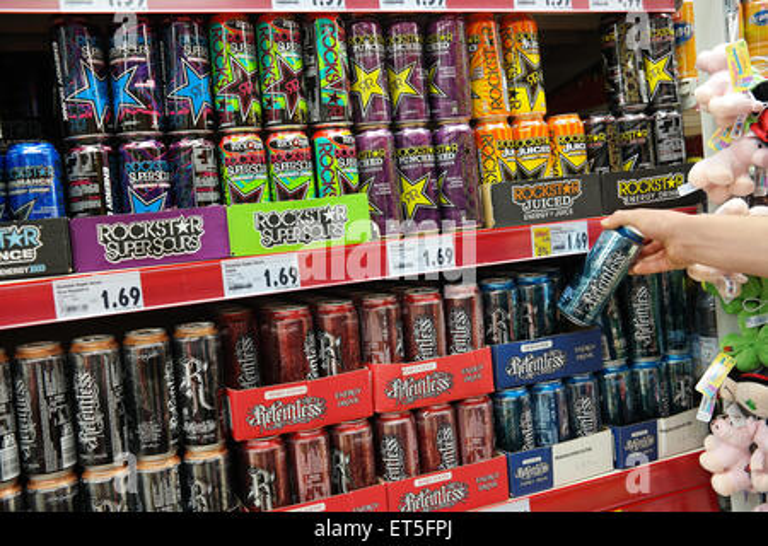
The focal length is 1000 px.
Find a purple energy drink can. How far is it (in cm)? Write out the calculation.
Position in the image: (379, 180)
Edge pixels: (371, 128), (389, 236)
Size in the image = sqrt((389 - 371)**2 + (236 - 128)**2) = 109 px
Actual size ~ 15.9 cm
Distance from the camera = focal length * actual size / size in the image = 1000 * 15.9 / 109 = 145.9 cm
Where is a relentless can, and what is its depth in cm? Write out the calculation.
Position in the image: (99, 400)
Edge pixels: (93, 336), (103, 464)
Size in the image = sqrt((103 - 93)**2 + (464 - 336)**2) = 128 px
Actual size ~ 17.0 cm
Distance from the camera = focal length * actual size / size in the image = 1000 * 17.0 / 128 = 132.8 cm
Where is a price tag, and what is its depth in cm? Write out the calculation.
Position in the image: (98, 296)
Edge pixels: (53, 301), (142, 290)
Size in the image = sqrt((142 - 53)**2 + (301 - 290)**2) = 90 px
Actual size ~ 11.6 cm
Distance from the camera = focal length * actual size / size in the image = 1000 * 11.6 / 90 = 128.9 cm
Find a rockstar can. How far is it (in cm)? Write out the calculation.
Position in the image: (81, 77)
Edge pixels: (72, 17), (91, 135)
Size in the image = sqrt((91 - 72)**2 + (135 - 17)**2) = 120 px
Actual size ~ 16.0 cm
Distance from the camera = focal length * actual size / size in the image = 1000 * 16.0 / 120 = 133.3 cm
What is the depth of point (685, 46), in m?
1.635
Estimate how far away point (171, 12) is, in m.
1.368
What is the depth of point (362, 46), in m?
1.465
